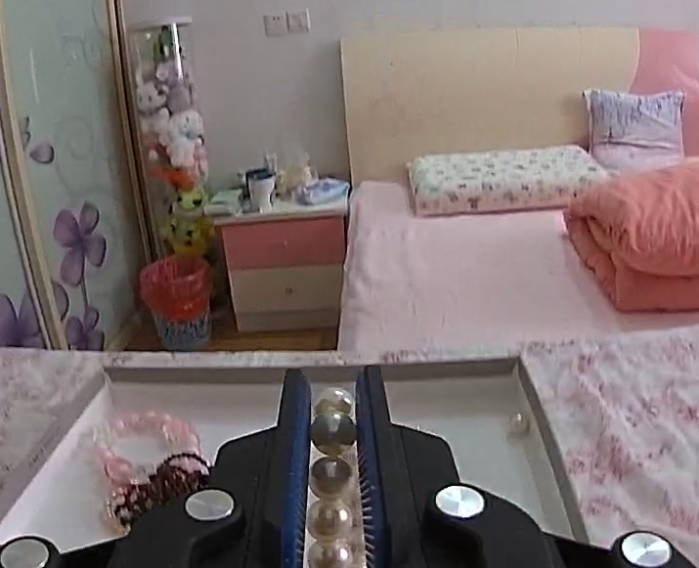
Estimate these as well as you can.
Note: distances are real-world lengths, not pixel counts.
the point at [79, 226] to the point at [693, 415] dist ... 193 centimeters
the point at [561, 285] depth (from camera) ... 135 centimeters
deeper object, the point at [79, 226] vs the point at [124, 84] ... the point at [124, 84]
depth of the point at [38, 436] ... 42 centimeters
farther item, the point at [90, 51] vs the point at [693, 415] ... the point at [90, 51]
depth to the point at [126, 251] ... 228 centimeters
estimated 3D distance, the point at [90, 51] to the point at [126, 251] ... 80 centimeters
